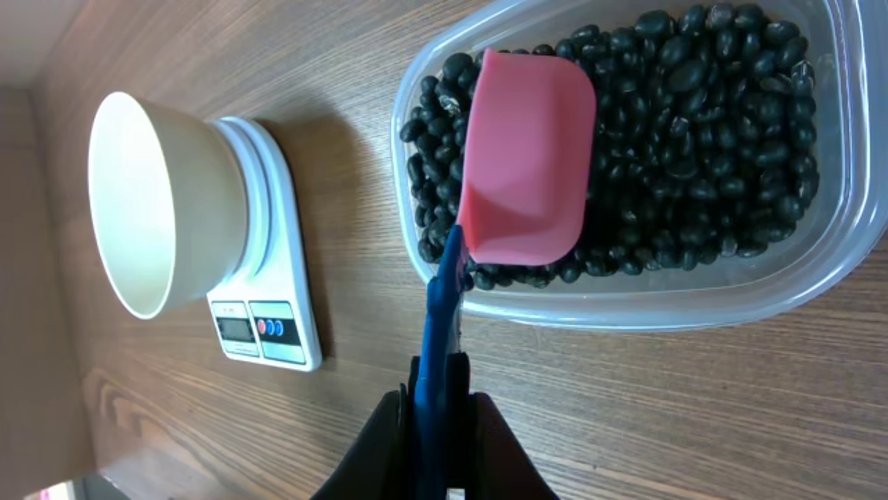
Which side of the scale located at column 260, row 299 would you tap to send it away from the middle of the picture, left or right?
Answer:
Right
The scale located at column 260, row 299 should sit in the middle of the final image. Adding canvas is not allowed, only trimming: which side, left or right?
Answer:
Right
